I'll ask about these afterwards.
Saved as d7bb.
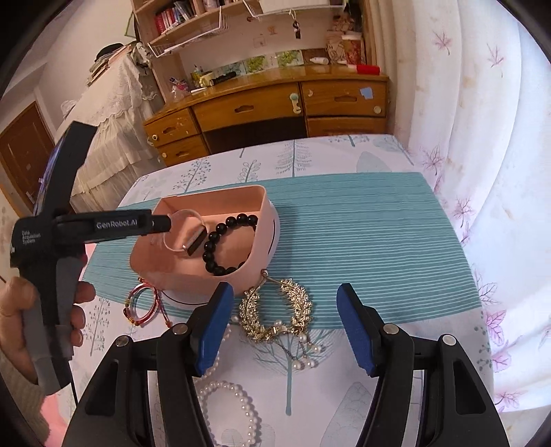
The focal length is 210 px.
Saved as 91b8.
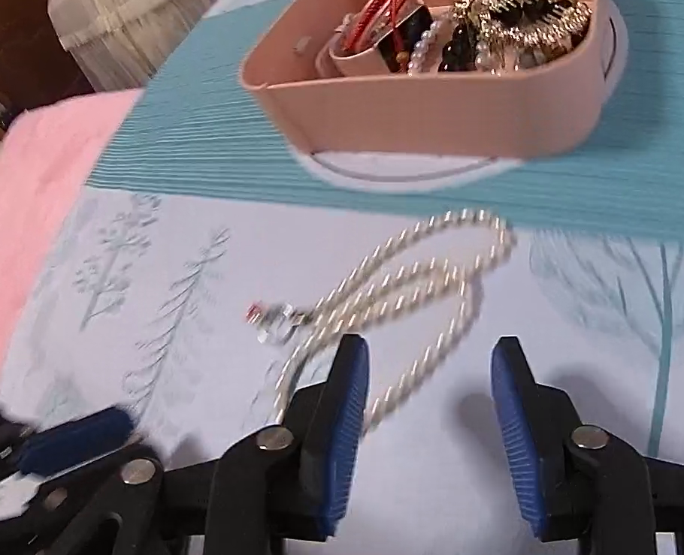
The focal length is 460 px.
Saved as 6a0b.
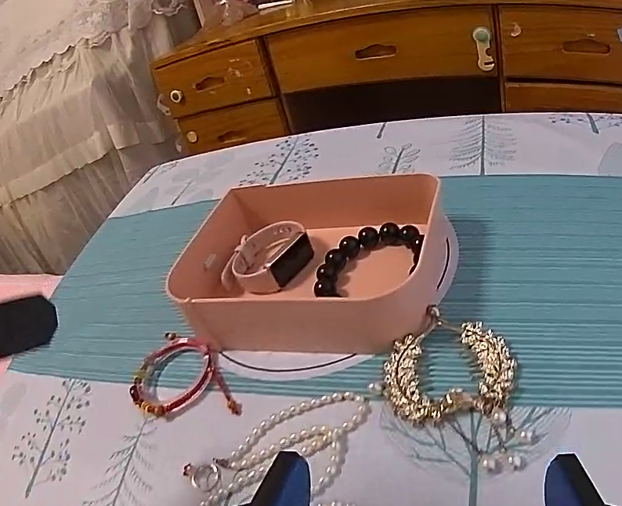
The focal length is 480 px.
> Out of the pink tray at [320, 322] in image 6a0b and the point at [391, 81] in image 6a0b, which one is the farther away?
The point at [391, 81] in image 6a0b
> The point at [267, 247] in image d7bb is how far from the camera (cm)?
23.4 centimeters
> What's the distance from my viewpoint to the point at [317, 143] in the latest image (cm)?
54.0 centimeters
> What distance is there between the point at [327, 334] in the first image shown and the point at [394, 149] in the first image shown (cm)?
34.6 centimeters
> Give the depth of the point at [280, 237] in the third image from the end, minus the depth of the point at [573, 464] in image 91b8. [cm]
18.5 centimeters
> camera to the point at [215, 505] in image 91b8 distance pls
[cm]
6.7 centimeters
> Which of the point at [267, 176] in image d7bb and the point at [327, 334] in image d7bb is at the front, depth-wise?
The point at [327, 334] in image d7bb
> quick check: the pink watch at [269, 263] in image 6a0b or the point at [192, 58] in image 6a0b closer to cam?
The pink watch at [269, 263] in image 6a0b
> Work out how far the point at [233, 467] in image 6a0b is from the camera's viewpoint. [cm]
24.7 centimeters
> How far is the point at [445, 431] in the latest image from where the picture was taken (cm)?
22.3 centimeters
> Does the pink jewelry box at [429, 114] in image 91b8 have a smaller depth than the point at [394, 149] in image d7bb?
Yes
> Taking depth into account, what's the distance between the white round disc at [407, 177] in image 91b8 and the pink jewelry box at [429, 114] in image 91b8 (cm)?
3.3 centimeters
